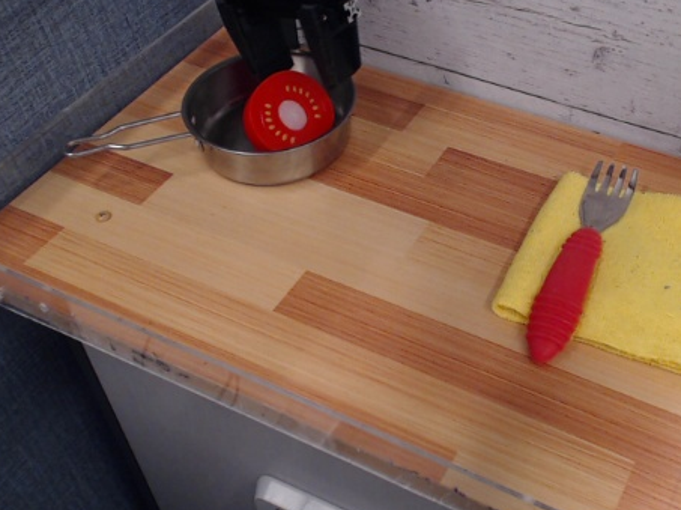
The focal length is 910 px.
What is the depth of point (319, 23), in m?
0.467
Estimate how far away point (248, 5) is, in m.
0.505
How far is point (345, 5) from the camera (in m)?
0.464
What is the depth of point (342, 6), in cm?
46.3
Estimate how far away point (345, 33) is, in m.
0.495
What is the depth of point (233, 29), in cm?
51.0
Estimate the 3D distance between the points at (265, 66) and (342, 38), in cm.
6.1
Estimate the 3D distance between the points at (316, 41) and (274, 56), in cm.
6.7
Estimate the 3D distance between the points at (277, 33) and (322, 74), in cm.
6.0
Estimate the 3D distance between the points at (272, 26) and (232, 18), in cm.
2.9
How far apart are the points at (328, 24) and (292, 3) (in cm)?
2.7
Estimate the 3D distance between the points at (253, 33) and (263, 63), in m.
0.019
